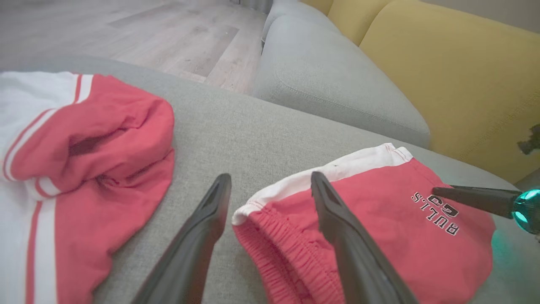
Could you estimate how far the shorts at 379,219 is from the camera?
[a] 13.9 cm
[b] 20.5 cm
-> b
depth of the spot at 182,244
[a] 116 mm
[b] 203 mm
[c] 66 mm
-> c
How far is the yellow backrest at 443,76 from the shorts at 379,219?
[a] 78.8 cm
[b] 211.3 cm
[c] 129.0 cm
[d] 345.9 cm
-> a
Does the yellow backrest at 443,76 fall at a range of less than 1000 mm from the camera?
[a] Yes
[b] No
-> a
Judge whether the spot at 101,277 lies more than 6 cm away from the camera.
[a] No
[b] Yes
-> b
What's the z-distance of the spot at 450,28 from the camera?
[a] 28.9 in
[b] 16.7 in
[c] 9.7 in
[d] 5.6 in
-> a
